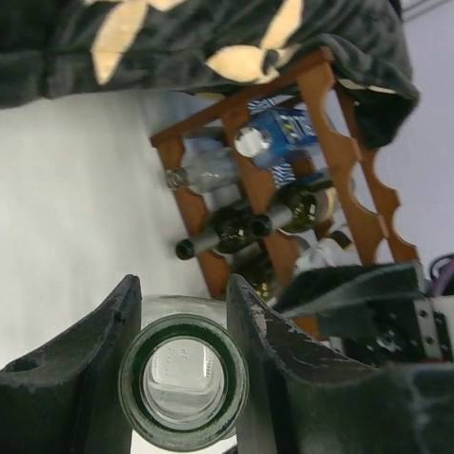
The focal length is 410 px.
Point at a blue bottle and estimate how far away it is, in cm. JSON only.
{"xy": [273, 139], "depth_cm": 48.8}
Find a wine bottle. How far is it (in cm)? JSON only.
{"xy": [305, 207], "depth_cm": 56.1}
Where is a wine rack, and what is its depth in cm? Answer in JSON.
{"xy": [309, 75], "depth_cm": 47.4}
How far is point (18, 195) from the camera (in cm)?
40.3
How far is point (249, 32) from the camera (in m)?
0.43
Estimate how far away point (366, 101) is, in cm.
61.0
